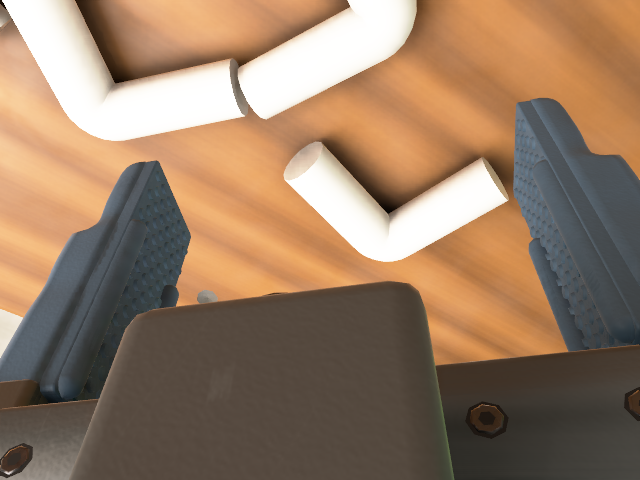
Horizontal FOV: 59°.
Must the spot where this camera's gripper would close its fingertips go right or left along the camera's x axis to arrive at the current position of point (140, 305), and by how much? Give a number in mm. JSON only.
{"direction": "left", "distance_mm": 47}

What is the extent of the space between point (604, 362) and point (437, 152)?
279 millimetres

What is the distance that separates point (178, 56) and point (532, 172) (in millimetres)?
226

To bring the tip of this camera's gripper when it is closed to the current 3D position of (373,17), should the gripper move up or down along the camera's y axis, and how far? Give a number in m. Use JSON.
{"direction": "up", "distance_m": 0.084}

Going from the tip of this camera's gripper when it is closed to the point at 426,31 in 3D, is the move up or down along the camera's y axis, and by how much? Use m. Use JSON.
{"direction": "up", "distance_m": 0.090}

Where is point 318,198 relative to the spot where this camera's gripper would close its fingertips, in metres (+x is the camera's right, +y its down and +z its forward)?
(-0.006, -0.006, 0.167)

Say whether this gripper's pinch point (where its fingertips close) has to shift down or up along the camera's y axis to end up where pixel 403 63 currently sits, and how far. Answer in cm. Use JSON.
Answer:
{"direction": "up", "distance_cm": 7.6}

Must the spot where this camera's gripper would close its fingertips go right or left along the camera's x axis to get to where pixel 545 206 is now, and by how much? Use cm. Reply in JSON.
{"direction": "right", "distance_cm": 4.5}

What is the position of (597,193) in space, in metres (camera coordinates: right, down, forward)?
(0.053, -0.009, 0.108)

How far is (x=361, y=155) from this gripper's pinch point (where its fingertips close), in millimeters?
187

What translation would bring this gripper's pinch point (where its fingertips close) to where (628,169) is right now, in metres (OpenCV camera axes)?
(0.056, 0.004, -0.045)

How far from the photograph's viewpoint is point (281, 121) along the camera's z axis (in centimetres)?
32.6

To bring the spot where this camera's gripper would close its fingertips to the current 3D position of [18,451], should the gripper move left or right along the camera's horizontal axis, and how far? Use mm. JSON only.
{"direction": "left", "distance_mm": 45}

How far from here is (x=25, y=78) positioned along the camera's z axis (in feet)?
1.024

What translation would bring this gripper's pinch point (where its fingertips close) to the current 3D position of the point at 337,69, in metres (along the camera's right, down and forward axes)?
(0.003, -0.065, 0.118)

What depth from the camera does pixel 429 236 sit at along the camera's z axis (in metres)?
0.341

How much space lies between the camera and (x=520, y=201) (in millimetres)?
151

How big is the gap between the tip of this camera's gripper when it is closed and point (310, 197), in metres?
0.169

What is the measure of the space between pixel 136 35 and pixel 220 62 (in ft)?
0.159

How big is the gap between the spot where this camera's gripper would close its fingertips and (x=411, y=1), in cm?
14.3
